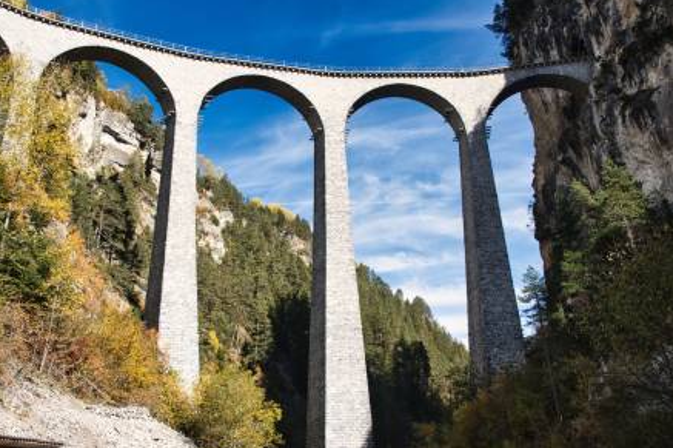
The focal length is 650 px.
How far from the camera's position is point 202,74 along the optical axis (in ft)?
84.6

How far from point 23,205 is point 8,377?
5.22m

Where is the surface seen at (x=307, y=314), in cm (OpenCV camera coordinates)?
(-236, 720, 5165)

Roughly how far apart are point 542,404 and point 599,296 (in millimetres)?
8533

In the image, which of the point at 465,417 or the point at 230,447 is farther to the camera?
the point at 465,417

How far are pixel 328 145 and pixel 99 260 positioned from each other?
12752mm

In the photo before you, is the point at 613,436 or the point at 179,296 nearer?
the point at 613,436

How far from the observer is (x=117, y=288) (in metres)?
32.2

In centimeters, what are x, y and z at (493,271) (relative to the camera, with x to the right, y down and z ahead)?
(623, 191, 2650)

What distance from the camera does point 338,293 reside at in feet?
79.9

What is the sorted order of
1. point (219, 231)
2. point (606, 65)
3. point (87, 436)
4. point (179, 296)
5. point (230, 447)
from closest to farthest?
point (87, 436) < point (230, 447) < point (179, 296) < point (606, 65) < point (219, 231)

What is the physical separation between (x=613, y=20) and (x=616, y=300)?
800 inches

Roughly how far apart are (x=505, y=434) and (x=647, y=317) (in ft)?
36.5

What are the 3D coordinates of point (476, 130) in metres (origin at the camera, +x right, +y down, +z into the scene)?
(6.09, -4.10, 29.08)

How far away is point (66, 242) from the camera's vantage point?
57.6ft

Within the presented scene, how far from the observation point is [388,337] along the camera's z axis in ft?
174

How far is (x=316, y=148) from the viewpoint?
91.2ft

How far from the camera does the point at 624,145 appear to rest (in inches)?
996

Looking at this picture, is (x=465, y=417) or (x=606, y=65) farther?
(x=606, y=65)

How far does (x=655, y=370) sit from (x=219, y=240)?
49.4m

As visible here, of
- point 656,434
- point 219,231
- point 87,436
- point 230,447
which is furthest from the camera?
point 219,231

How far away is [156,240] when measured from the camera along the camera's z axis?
22.9m

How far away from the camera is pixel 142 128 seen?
45.3 m
